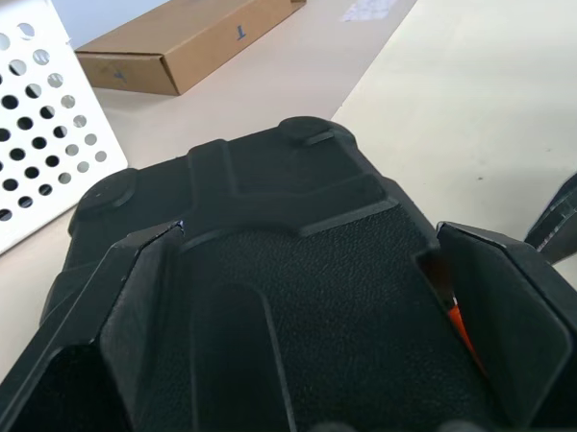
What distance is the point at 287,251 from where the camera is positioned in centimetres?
11.1

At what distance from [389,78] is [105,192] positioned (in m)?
0.243

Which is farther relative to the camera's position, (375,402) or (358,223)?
(358,223)

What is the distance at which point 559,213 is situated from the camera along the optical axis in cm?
13.3

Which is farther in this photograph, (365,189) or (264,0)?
(264,0)

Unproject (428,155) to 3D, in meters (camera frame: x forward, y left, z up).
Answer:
(0.225, -0.083, 0.036)

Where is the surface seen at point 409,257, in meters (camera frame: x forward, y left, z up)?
(0.103, -0.032, -0.011)

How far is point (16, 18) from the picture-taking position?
7.98 inches

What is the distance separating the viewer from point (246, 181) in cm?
14.3

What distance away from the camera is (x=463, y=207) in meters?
0.189

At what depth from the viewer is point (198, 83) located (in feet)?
1.263

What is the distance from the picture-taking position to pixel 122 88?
0.409 meters

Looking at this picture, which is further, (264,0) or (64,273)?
(264,0)

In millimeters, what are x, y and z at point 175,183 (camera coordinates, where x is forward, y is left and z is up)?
(147, 44, 13)

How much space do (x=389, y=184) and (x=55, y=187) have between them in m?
0.224

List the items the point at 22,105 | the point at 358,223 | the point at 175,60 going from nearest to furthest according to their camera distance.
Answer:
the point at 358,223, the point at 22,105, the point at 175,60

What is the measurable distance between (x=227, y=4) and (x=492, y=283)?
0.451 metres

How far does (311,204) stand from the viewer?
125 mm

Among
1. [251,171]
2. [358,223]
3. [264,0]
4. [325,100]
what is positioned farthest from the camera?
[264,0]

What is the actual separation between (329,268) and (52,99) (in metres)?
0.218

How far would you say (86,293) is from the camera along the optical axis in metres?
0.064

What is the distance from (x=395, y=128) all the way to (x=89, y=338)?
235 millimetres

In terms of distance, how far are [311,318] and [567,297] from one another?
5.3 cm
